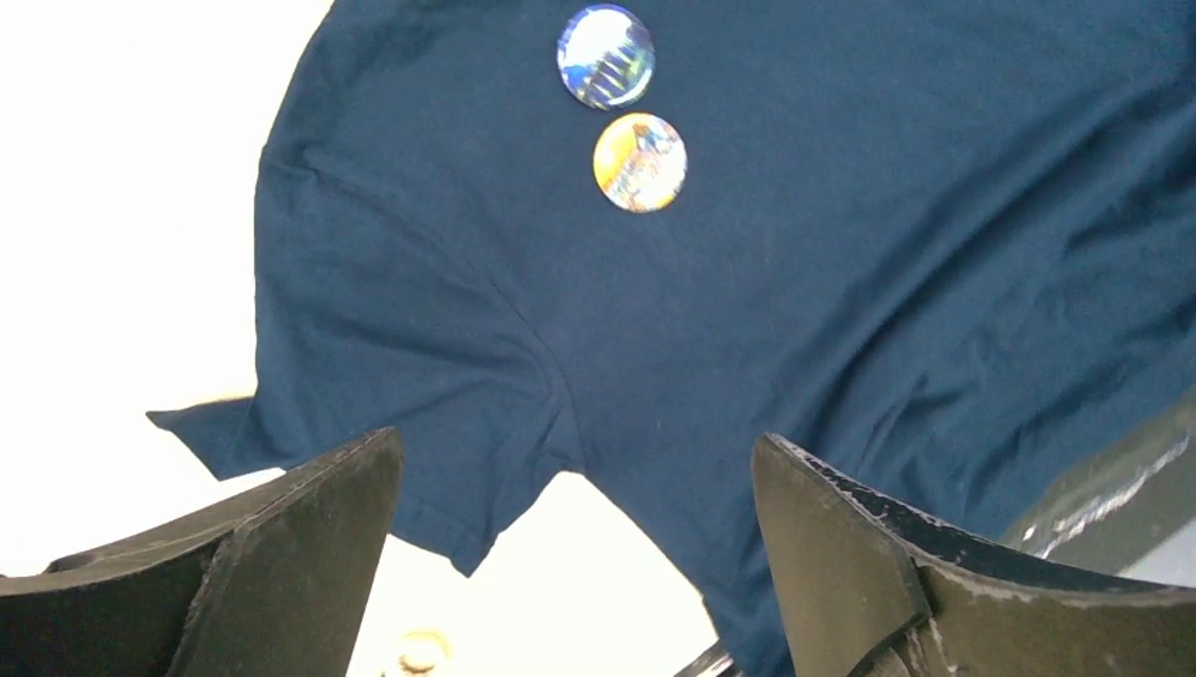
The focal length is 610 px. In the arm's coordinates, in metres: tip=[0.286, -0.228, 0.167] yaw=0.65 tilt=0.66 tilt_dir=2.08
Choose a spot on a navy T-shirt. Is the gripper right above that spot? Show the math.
Navy T-shirt: at (899, 295)
Going straight down, the gripper lands at: (553, 333)
Error right in the picture ≈ 0.174 m
Error up in the picture ≈ 0.020 m
Picture right, in the arm's axes = (cos(yaw), sin(yaw)) = (cos(0.65), sin(0.65)) = (0.796, 0.605)
Picture up, in the arm's axes = (-sin(yaw), cos(yaw)) = (-0.605, 0.796)
Move = error right × picture right + error up × picture up = 0.174 × (0.796, 0.605) + 0.020 × (-0.605, 0.796) = (0.126, 0.121) m
Goal = tip + move = (0.286, -0.228) + (0.126, 0.121) = (0.412, -0.107) m
Distance to move = √(0.126² + 0.121²) = 0.175 m
Lined up (within 0.02 m)? 0.175 ≥ 0.02, so no
